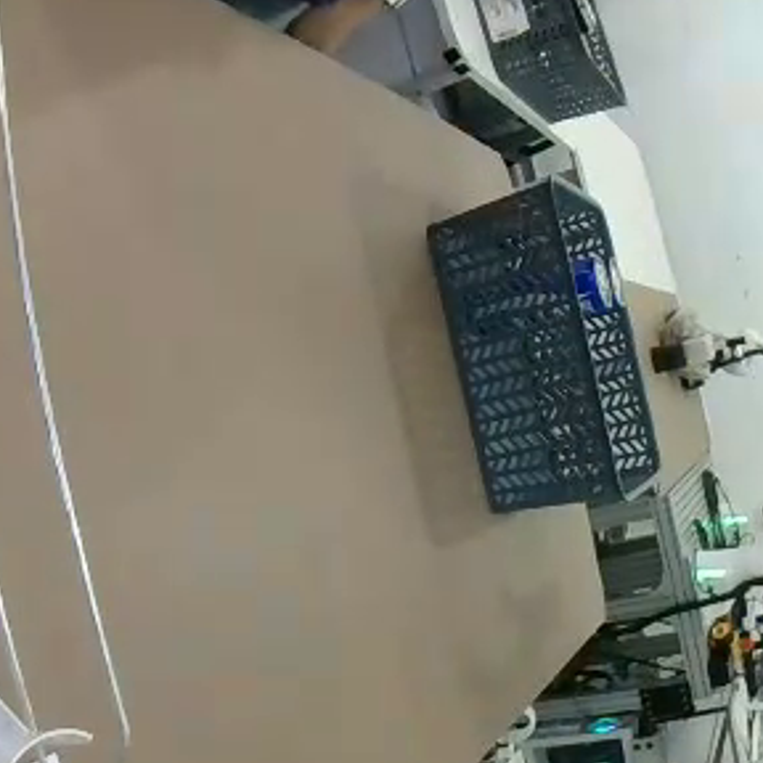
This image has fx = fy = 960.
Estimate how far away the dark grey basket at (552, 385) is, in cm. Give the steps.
Real span ≈ 27.0 cm
Opposite edges: (509, 196), (579, 501)
Apparent span = √((579 − 509)² + (501 − 196)²) = 313 px
Distance = focal length × real span ÷ apparent span = 960 × 27.0 ÷ 313 = 82.8 cm
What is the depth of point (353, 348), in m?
0.682
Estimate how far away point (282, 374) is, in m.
0.590
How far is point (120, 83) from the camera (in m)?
0.479
